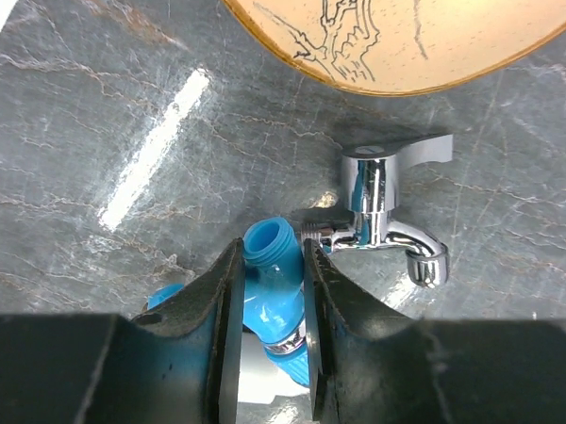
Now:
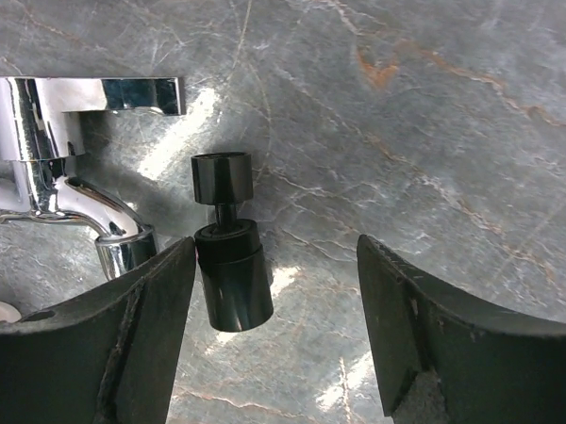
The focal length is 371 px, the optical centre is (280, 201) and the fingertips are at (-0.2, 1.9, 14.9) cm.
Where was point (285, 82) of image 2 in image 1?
[519, 127]
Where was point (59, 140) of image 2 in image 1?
[396, 194]
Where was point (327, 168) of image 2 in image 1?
[541, 183]
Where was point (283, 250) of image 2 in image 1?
[504, 243]
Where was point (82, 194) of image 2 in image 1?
[409, 228]
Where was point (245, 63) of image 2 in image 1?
[493, 117]
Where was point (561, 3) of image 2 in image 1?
out of view
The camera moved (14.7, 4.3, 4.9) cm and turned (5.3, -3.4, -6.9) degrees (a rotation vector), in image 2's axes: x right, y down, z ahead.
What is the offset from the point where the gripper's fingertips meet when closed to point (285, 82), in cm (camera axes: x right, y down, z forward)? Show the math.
Match in image 1: (519, 127)
Lens distortion: small
Without the rotation = (519, 127) rotated by (-5.3, 3.4, 6.9) degrees = (554, 191)
Shift in x = 554 - 285 = 269 px
Pixels from centre = 554 - 280 = 274 px
Depth = (focal length * move right - pixels from centre * move ahead) / shift = (371 * 14.7 - 274 * 4.9) / 269 = (5453.7 - 1342.6) / 269 = 4111.1 / 269 = 15.3 cm
Right of the camera = (x - centre x) * depth / focal length = (285 - 280) * 15.3 / 371 = 0.2 cm
Down from the camera = (y - centre y) * depth / focal length = (82 - 201) * 15.3 / 371 = -4.9 cm
Offset = (right, down, depth) - fingertips = (0.2, -4.9, 15.3) - (-0.2, 1.9, 14.9) = (0.4, -6.8, 0.4) cm
Between the fingers? no
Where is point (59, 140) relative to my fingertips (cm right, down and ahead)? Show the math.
Match in image 1: (396, 194)
Lens distortion: small
Without the rotation = (396, 194) rotated by (-5.3, 3.4, 6.9) degrees = (419, 244)
Shift in x = 419 - 59 = 360 px
Pixels from centre = 419 - 280 = 139 px
Depth = (focal length * move right - pixels from centre * move ahead) / shift = (371 * 14.7 - 139 * 4.9) / 360 = (5453.7 - 681.1) / 360 = 4772.6 / 360 = 13.3 cm
Right of the camera = (x - centre x) * depth / focal length = (59 - 280) * 13.3 / 371 = -7.9 cm
Down from the camera = (y - centre y) * depth / focal length = (140 - 201) * 13.3 / 371 = -2.2 cm
Offset = (right, down, depth) - fingertips = (-7.9, -2.2, 13.3) - (-0.2, 1.9, 14.9) = (-7.7, -4.1, -1.6) cm
Between the fingers? no
